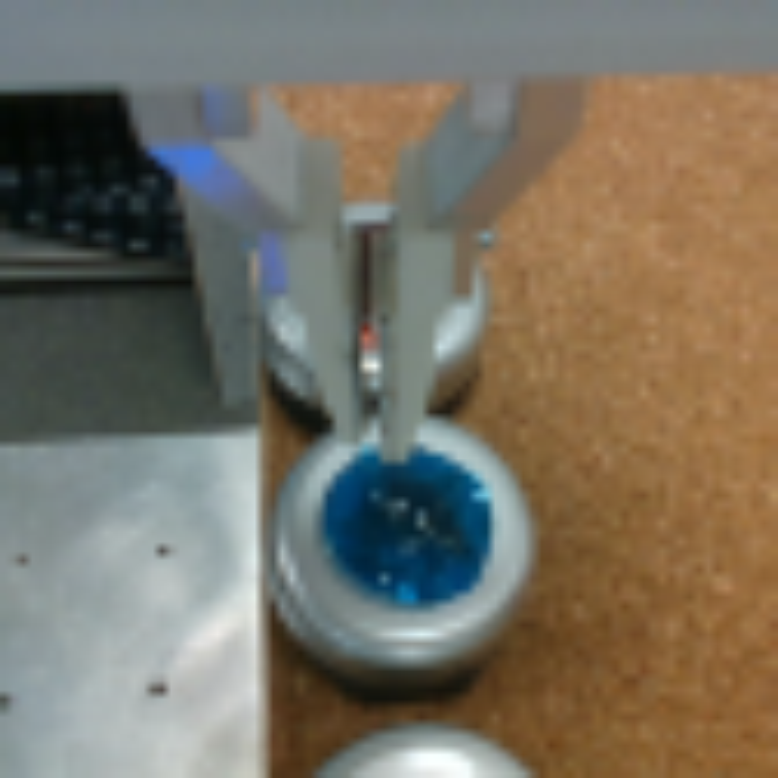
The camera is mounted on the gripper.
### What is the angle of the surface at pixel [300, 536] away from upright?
around 72°

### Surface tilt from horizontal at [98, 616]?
around 0°

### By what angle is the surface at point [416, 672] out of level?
around 79°

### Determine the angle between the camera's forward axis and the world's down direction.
around 30°

